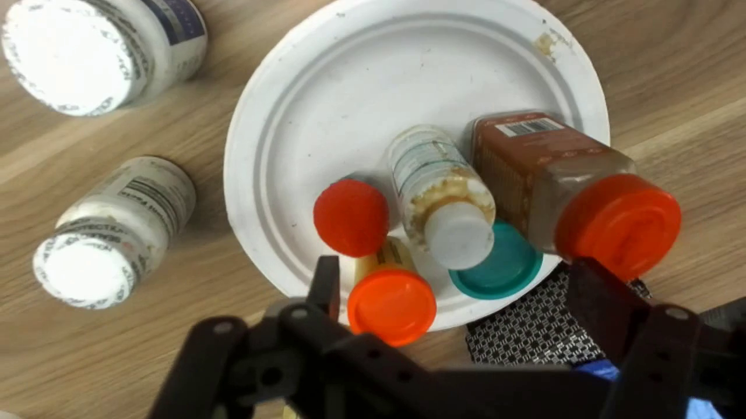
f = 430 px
Input: What's the overall length of the plain-labelled bottle @ (120, 230)?
a. 4.8 inches
b. 3.4 inches
Output: b
Input: Need to know the nearer one: the orange tub @ (391, 305) or the plain-labelled bottle @ (120, 230).
a. the orange tub
b. the plain-labelled bottle
Output: b
Input: For my lab report, what is the width of the plain-labelled bottle @ (120, 230)?
a. 2.6 inches
b. 1.8 inches
Output: b
Input: What's the z-distance of the red-capped bottle @ (559, 177) from the camera?
a. 14.2 inches
b. 6.5 inches
c. 30.7 inches
Output: b
